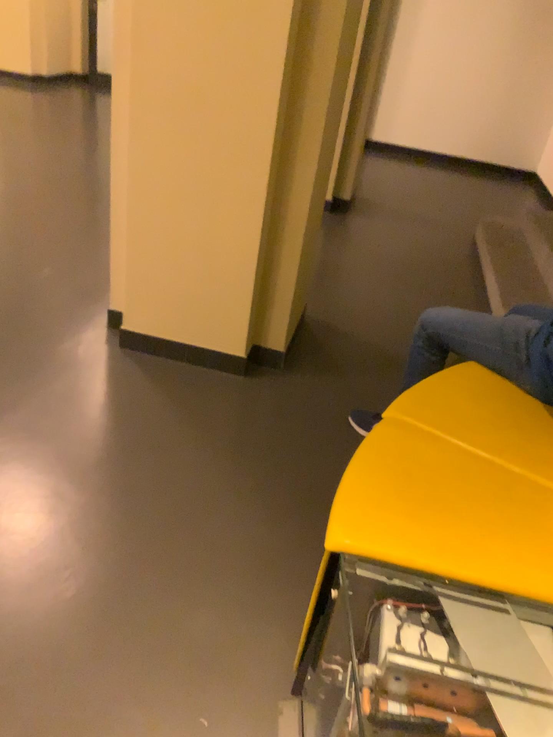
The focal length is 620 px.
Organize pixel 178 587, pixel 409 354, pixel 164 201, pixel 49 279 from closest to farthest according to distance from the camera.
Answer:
pixel 178 587 < pixel 409 354 < pixel 164 201 < pixel 49 279

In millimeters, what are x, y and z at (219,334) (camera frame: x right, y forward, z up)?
(-231, 2518, 108)

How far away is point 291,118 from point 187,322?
34.9 inches

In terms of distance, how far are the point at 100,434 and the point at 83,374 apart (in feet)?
1.28

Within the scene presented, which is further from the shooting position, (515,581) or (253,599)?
(253,599)

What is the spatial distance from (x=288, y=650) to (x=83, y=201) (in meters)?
3.41

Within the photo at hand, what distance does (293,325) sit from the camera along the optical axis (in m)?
2.69

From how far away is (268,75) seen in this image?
2.01m

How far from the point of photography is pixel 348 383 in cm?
266

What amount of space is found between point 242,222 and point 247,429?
761 mm

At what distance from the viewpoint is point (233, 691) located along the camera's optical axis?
142 cm

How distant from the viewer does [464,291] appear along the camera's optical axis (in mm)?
3699

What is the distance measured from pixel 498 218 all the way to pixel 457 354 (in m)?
3.28

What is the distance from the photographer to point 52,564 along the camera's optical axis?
163cm

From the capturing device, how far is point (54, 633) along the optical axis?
4.83ft

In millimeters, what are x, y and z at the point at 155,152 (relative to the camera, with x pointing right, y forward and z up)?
(-427, 2199, 740)

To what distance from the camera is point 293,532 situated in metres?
1.87

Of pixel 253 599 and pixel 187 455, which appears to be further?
pixel 187 455

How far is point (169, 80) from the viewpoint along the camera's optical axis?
2076 millimetres

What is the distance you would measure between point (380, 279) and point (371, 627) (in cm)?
277

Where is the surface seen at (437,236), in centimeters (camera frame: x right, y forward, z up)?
(120, 457, 92)

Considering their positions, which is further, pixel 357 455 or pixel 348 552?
pixel 357 455

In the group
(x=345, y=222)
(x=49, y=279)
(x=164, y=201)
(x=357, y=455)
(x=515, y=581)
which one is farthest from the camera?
(x=345, y=222)
